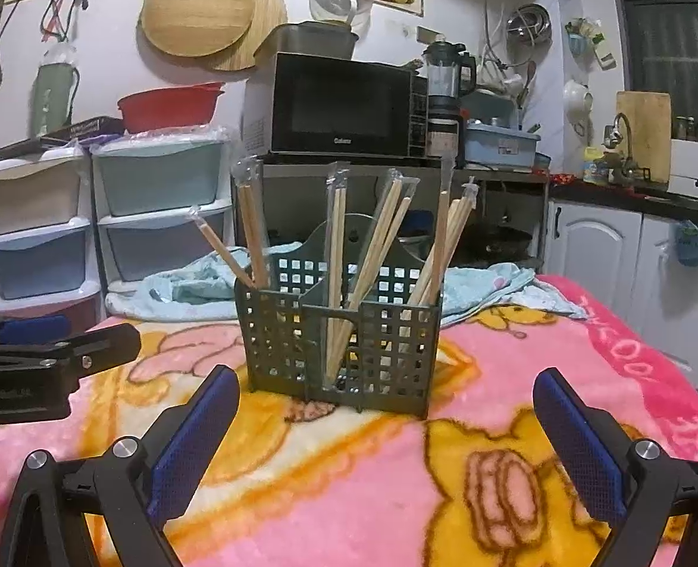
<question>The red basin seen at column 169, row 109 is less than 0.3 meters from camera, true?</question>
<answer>No.</answer>
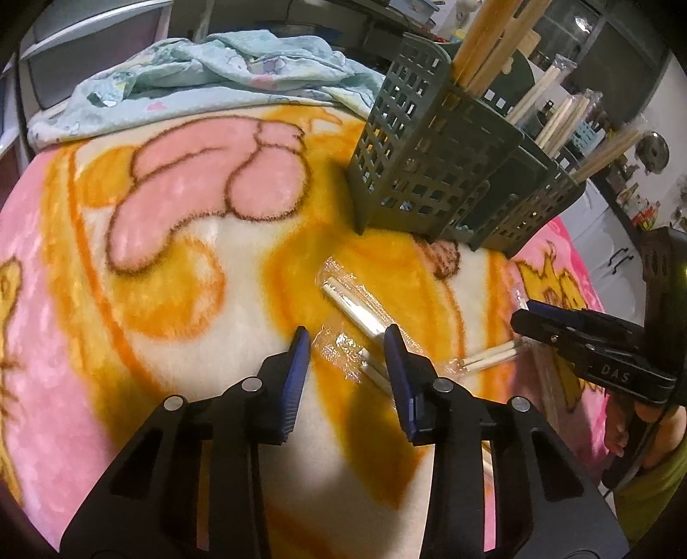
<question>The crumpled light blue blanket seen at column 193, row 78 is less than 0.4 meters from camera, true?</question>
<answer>Yes.</answer>
